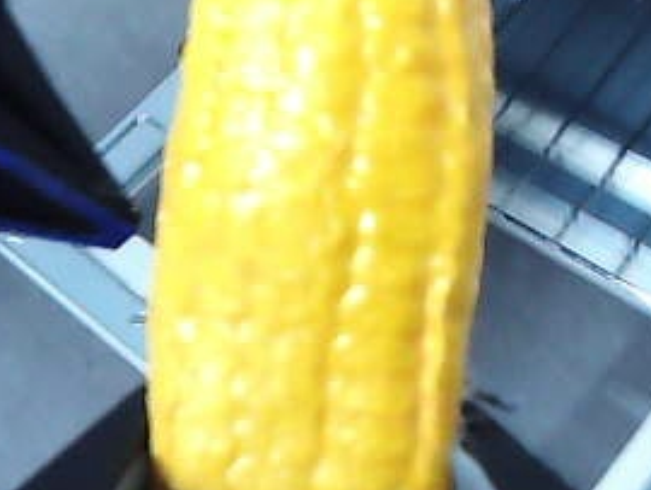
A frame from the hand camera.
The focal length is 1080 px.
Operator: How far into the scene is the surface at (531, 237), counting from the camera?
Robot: 45.4 centimetres
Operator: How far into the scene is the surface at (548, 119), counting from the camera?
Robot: 41.1 centimetres
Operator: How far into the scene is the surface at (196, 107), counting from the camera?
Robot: 10.7 centimetres
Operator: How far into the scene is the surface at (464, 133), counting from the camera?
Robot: 10.6 centimetres
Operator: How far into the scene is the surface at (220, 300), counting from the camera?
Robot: 10.5 centimetres
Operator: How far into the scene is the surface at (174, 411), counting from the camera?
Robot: 10.8 centimetres
